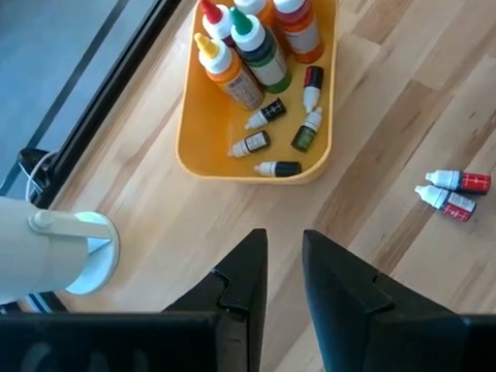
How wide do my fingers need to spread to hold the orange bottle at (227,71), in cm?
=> 3
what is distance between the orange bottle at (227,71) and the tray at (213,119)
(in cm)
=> 6
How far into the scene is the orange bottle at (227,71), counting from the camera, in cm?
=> 31
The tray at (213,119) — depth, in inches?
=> 14
